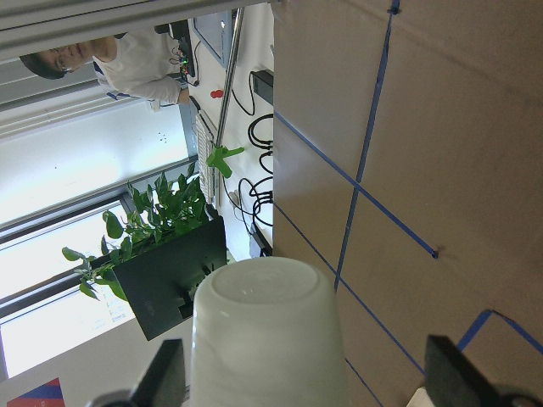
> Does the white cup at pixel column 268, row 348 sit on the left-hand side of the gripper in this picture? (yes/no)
yes
